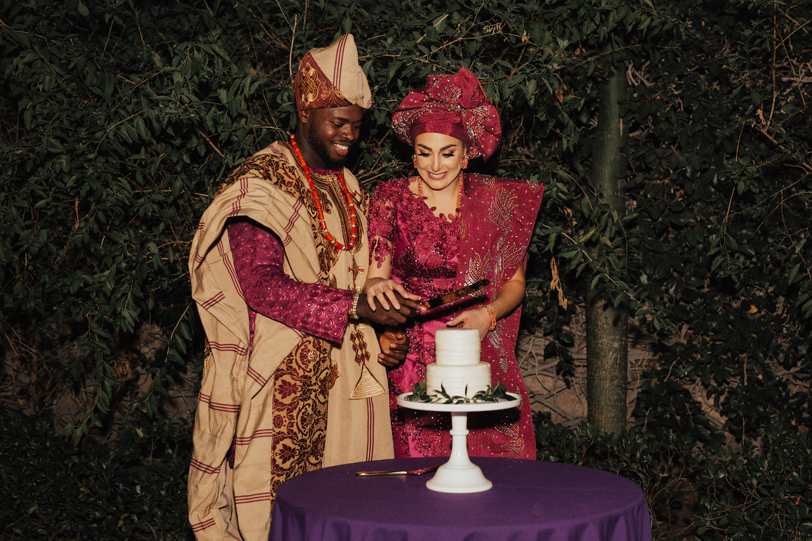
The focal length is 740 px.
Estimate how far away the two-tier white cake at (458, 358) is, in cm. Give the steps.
Edges: (458, 328), (458, 396)
Physical size ≈ 19.0 cm
Size in pixels = 396 - 328 = 68 px
Distance from the camera = focal length * physical size / size in pixels = 740 * 19.0 / 68 = 206.8 cm
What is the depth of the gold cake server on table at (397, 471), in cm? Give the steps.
Edges: (356, 475), (437, 469)
Physical size ≈ 23.9 cm
Size in pixels = sqrt((437 - 356)^2 + (475 - 469)^2) = 81 px
Distance from the camera = focal length * physical size / size in pixels = 740 * 23.9 / 81 = 218.3 cm
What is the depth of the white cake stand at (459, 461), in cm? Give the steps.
Edges: (397, 402), (520, 402)
Physical size ≈ 33.6 cm
Size in pixels = 520 - 397 = 123 px
Distance from the camera = focal length * physical size / size in pixels = 740 * 33.6 / 123 = 202.1 cm
